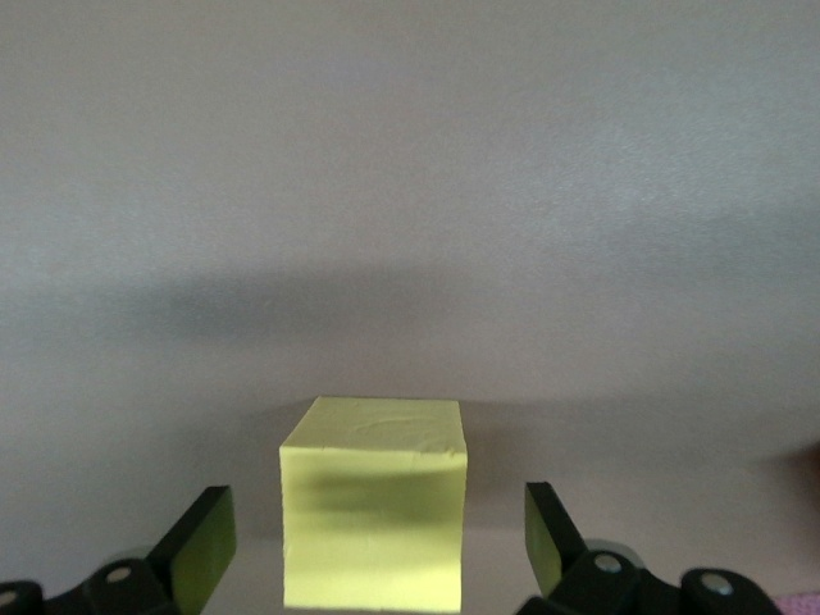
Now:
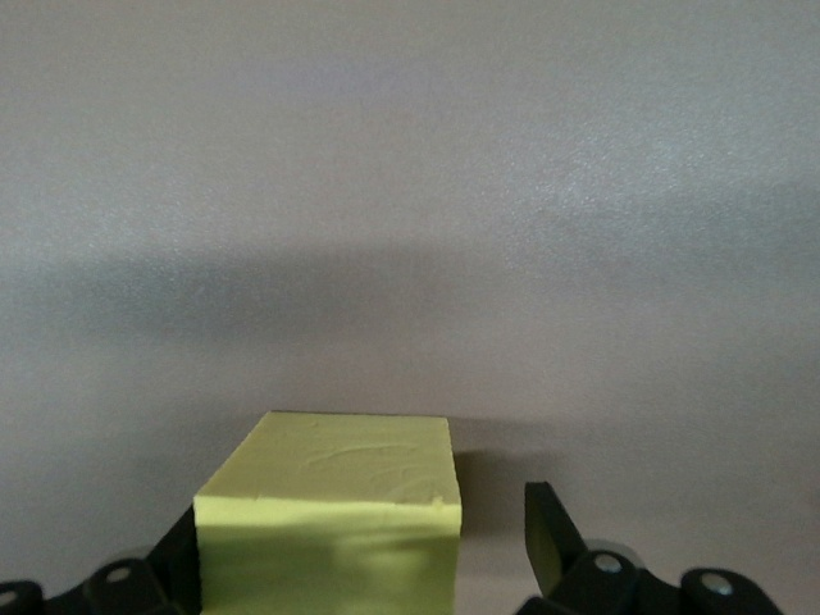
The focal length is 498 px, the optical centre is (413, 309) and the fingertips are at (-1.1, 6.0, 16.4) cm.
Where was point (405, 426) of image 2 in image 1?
[425, 405]
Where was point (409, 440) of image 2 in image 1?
[429, 415]
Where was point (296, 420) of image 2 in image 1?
[342, 402]
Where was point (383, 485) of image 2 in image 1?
[411, 441]
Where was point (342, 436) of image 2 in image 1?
[378, 412]
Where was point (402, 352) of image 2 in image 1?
[423, 350]
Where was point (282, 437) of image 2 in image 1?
[333, 412]
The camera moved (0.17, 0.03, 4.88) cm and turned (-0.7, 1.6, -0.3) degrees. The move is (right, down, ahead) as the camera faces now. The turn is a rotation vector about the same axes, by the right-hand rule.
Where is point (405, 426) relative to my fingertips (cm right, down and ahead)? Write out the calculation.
In image 1: (425, 405)
Lens distortion: small
Without the rotation = (425, 405) rotated by (0.7, -1.6, 0.3) degrees = (411, 399)
Disparity in y = 399 - 426 = -27 px
Pixels from centre = 399 - 309 = 90 px
Depth = (focal length * move down - pixels from centre * move ahead) / disparity = (498 * 0.03 - 90 * 4.88) / (-27) = (14.94 - 439.2) / (-27) = -424.26 / (-27) = 15.7 cm
Right of the camera = (x - centre x) * depth / focal length = (405 - 413) * 15.7 / 498 = -0.3 cm
Down from the camera = (y - centre y) * depth / focal length = (426 - 309) * 15.7 / 498 = 3.7 cm
From the fingertips = (right, down, depth) - fingertips = (-0.3, 3.7, 15.7) - (-1.1, 6.0, 16.4) = (0.8, -2.3, -0.7) cm
Between the fingers? no
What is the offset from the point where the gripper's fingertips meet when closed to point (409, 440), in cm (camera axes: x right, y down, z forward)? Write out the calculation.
In image 1: (429, 415)
Lens distortion: small
Without the rotation = (429, 415) rotated by (0.7, -1.6, 0.3) degrees = (415, 409)
Disparity in y = 409 - 440 = -31 px
Pixels from centre = 409 - 309 = 100 px
Depth = (focal length * move down - pixels from centre * move ahead) / disparity = (498 * 0.03 - 100 * 4.88) / (-31) = (14.94 - 488) / (-31) = -473.06 / (-31) = 15.3 cm
Right of the camera = (x - centre x) * depth / focal length = (409 - 413) * 15.3 / 498 = -0.1 cm
Down from the camera = (y - centre y) * depth / focal length = (440 - 309) * 15.3 / 498 = 4.0 cm
From the fingertips = (right, down, depth) - fingertips = (-0.1, 4.0, 15.3) - (-1.1, 6.0, 16.4) = (1.0, -2.0, -1.1) cm
Between the fingers? no
